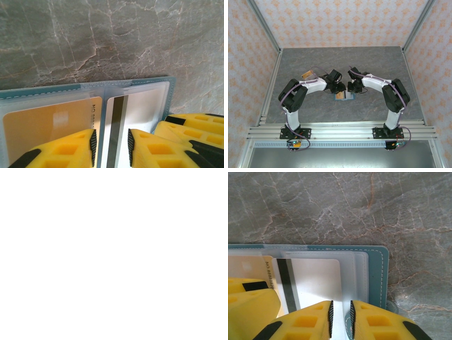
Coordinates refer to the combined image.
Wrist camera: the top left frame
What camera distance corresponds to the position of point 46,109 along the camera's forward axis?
0.252ft

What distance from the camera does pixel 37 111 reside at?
7.4cm

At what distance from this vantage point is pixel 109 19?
0.289 ft

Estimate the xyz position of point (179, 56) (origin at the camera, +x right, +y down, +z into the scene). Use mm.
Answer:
(71, -28, 141)

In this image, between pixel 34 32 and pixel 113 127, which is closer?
pixel 34 32

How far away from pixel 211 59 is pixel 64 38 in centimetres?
19.2

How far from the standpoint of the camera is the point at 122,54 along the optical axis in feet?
0.335

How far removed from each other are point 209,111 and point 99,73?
0.777 feet

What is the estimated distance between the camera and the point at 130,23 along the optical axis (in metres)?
0.098

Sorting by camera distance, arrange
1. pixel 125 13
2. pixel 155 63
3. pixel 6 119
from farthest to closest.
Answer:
1. pixel 155 63
2. pixel 125 13
3. pixel 6 119

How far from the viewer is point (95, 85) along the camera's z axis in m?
0.096

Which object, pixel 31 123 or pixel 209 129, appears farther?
pixel 209 129

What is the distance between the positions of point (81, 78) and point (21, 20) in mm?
44

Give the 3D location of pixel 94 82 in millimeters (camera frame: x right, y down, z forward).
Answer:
(-11, -2, 96)

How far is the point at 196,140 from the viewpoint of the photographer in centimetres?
8.5

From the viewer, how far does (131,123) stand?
120 millimetres

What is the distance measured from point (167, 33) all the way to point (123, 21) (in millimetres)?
49
